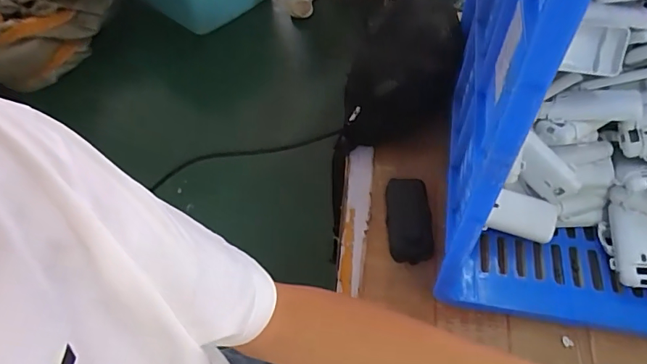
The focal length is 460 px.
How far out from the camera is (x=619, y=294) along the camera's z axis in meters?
0.468

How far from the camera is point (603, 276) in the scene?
0.485 meters

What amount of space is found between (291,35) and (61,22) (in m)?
0.825

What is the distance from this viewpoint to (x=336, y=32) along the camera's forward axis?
1.760 meters

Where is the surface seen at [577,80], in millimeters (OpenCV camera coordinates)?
(258, -103, 468)

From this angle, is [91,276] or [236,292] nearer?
[91,276]

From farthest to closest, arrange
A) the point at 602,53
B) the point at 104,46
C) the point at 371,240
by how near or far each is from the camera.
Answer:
the point at 104,46 → the point at 371,240 → the point at 602,53

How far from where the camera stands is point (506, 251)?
1.674ft

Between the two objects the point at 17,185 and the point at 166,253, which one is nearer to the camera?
the point at 17,185

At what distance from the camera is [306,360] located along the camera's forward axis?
1.316ft

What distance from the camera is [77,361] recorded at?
0.892 feet

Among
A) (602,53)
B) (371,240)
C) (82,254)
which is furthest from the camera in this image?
(371,240)

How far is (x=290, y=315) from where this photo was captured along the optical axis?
0.402 meters

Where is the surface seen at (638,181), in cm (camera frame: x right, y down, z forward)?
(31.7, 0.0, 46.4)

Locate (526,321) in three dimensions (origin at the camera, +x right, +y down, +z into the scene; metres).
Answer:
(0.212, 0.145, 0.480)

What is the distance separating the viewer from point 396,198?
57.2cm

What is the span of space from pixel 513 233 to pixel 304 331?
25.2 cm

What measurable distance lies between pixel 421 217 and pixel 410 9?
1.077 ft

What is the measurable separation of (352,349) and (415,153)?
304 mm

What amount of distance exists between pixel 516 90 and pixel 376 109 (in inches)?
14.81

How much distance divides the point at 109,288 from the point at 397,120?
0.439m

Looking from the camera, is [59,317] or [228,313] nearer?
[59,317]

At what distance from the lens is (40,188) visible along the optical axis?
252 millimetres
